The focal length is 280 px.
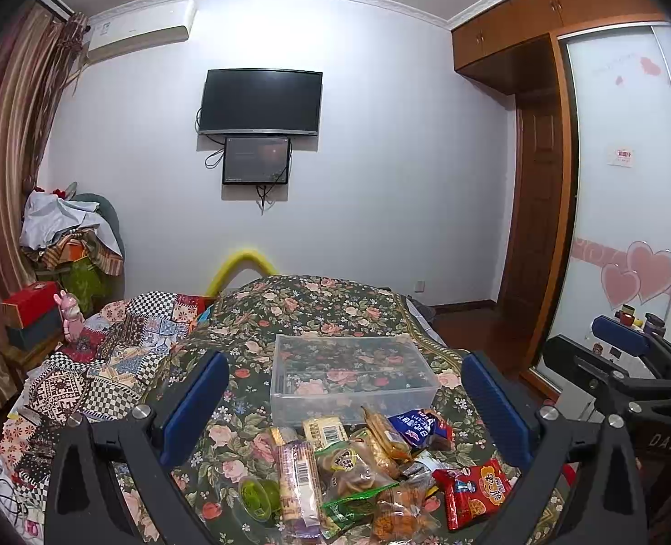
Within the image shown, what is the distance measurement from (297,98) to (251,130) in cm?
33.5

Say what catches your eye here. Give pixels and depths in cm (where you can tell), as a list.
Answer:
- floral bedspread (309,306): 87.4 cm
- blue packet (418,429): 33.1 cm
- red chip bag (474,490): 22.5 cm
- barcode (301,470): 24.8 cm
- small green jelly cup (259,497): 21.6 cm
- clear plastic bin (354,379)

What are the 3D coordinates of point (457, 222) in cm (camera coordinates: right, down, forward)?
(96.5, -39.6, 204.0)

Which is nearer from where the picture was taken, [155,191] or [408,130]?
[155,191]

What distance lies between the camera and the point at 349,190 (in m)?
1.757

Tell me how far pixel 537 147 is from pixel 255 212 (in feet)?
7.263

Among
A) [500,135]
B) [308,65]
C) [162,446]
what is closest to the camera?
[162,446]

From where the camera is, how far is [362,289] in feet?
3.285

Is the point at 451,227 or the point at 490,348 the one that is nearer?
the point at 490,348

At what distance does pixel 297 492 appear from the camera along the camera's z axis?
8.76 inches

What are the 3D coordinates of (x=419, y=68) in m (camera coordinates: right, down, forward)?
(0.609, -1.511, 1.594)

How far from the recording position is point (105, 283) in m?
1.250

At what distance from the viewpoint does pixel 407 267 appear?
2041 mm

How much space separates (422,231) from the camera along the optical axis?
1.983 m

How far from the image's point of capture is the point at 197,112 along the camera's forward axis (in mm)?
1369

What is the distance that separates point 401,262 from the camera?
2016mm

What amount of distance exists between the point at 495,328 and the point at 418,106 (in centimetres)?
184.3

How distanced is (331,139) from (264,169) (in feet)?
1.545
